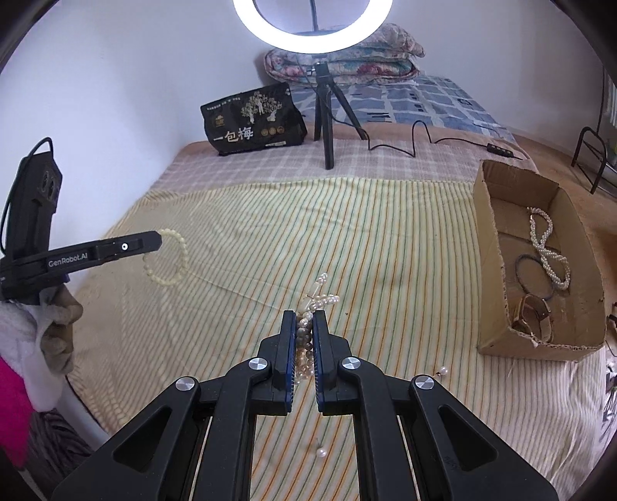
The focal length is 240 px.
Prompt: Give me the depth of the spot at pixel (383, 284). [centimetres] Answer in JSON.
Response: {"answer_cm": 24.2}

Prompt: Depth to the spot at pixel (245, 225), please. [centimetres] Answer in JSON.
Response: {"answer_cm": 34.6}

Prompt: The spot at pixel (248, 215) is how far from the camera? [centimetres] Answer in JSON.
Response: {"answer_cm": 35.9}

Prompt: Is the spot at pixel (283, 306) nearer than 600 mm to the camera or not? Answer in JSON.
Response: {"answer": true}

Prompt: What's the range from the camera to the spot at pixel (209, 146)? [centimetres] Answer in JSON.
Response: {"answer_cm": 60.7}

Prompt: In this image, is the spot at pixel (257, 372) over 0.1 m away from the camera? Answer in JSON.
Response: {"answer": false}

